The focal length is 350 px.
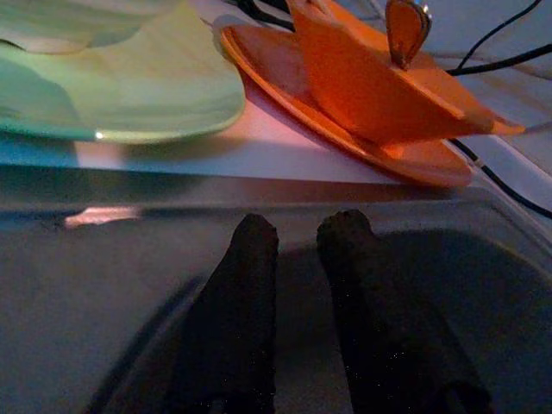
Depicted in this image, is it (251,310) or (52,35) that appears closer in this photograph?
(251,310)

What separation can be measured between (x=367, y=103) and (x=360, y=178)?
0.049 m

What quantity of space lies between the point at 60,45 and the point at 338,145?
0.163 meters

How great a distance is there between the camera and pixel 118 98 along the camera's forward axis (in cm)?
13.0

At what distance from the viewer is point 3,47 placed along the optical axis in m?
0.120

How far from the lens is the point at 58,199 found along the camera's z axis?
0.098 metres

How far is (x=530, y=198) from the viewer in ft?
1.184

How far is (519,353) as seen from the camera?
27.8 cm

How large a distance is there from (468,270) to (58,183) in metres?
0.273

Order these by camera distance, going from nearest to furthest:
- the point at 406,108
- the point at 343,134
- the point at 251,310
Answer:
the point at 251,310 < the point at 406,108 < the point at 343,134

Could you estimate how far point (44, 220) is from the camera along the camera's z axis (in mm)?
92

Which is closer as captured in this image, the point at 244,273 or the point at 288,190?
the point at 244,273

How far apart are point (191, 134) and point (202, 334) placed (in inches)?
3.07

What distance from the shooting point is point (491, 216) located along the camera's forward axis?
0.973 feet

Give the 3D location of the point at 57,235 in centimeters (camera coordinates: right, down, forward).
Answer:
(-5.8, 0.9, 9.1)

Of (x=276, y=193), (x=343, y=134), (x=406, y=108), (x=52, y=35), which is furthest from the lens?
(x=343, y=134)

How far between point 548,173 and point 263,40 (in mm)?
322

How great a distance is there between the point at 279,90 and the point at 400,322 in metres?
0.215

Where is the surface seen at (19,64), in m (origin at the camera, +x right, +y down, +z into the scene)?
(-0.088, -0.047, 0.118)

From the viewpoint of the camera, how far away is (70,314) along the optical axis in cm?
8.0

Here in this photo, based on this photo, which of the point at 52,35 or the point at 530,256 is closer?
the point at 52,35

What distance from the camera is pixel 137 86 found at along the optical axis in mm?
141

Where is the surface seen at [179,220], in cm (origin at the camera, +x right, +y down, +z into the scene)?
(-3.3, 0.6, 11.8)
